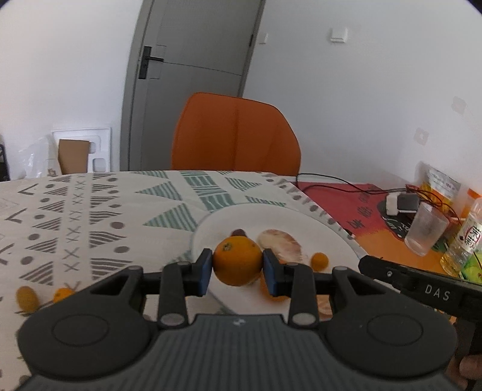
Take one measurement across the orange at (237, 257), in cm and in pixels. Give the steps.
Actual size ≈ 3.1 cm
Edges: (237, 236), (237, 286)
Size in the image = 286 - 236 = 50 px
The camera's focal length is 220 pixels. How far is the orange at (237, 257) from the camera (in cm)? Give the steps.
Distance from the camera = focal length * actual size / size in the image = 220 * 3.1 / 50 = 13.6 cm
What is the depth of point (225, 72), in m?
1.465
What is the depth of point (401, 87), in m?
0.604
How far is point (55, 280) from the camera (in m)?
0.159
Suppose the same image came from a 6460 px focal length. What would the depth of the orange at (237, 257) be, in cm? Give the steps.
Distance from the camera = focal length * actual size / size in the image = 6460 * 3.1 / 50 = 400.5 cm
